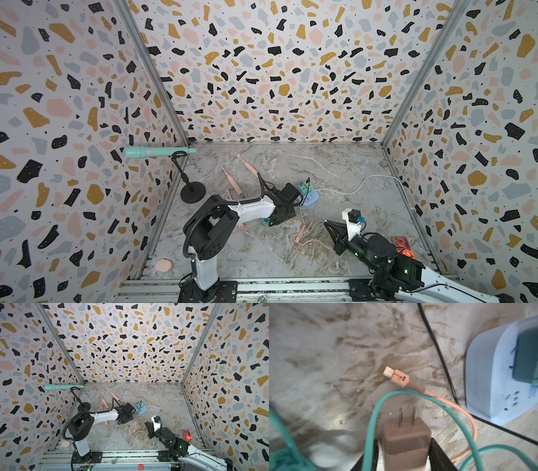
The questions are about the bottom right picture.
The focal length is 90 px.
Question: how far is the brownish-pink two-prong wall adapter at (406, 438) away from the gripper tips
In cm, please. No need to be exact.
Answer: ~2 cm

